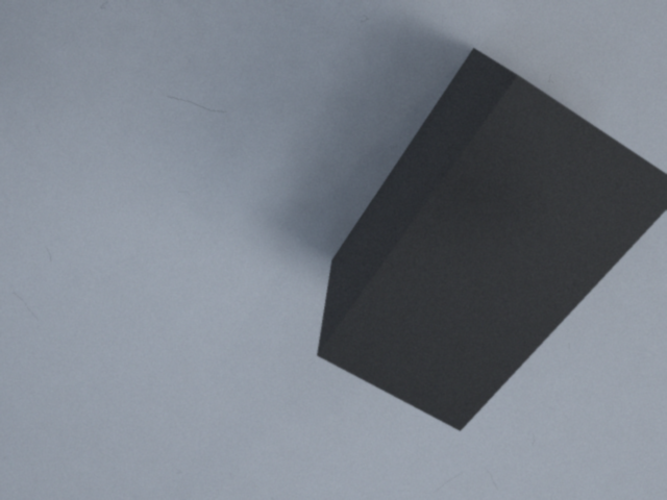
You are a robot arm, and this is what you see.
How far away from the viewer does the surface at (180, 381) sit (inches)? Digits only.
8.9
How far away from the viewer does the block at pixel (482, 243) sit (inches)? Digits only.
5.2
How far away from the viewer does the surface at (154, 41) sit (inches)? Digits only.
6.8
How far away from the viewer does the surface at (628, 181) sit (inches)? Digits only.
4.9
How far away from the viewer does the surface at (309, 281) sit (inches)? Digits only.
8.0
How far away from the viewer does the surface at (631, 386) sit (inches)? Digits only.
8.4
Which one's further back, the surface at (549, 276) or the surface at (197, 342)?
surface at (197, 342)
How far is the block at pixel (482, 243) away from the surface at (154, 41) (inches)? Digits only.
4.5
